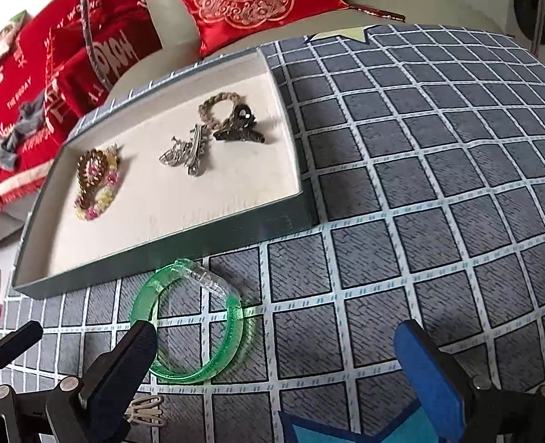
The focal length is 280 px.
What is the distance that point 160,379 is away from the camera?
14.4cm

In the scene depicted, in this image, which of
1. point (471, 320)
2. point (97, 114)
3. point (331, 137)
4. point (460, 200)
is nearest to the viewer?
point (471, 320)

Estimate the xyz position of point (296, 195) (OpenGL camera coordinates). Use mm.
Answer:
(12, 13, -141)

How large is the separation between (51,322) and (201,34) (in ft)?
2.54

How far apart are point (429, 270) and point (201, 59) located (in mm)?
752

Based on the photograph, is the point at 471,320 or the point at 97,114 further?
the point at 97,114

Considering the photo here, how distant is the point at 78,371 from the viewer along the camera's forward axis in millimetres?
159

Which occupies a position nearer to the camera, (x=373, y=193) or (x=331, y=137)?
(x=373, y=193)

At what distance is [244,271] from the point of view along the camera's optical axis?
16.8 cm

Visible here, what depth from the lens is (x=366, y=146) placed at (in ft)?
0.63

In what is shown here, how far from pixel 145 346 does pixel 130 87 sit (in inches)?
24.64

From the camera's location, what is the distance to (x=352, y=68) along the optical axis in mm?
253

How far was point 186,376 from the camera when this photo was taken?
0.422 ft

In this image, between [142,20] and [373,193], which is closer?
[373,193]

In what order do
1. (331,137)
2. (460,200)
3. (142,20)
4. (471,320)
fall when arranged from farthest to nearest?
(142,20), (331,137), (460,200), (471,320)

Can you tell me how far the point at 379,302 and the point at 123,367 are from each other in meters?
0.12

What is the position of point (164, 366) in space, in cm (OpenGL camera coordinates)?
(-6.7, -8.8, -14.8)

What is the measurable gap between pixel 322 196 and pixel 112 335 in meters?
0.18

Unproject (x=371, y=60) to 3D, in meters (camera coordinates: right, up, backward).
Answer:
(0.105, 0.175, -0.256)

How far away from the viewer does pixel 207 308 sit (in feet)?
0.53

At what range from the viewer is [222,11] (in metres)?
0.60

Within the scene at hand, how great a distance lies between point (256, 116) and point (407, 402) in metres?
0.24

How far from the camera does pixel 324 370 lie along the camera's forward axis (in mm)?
126
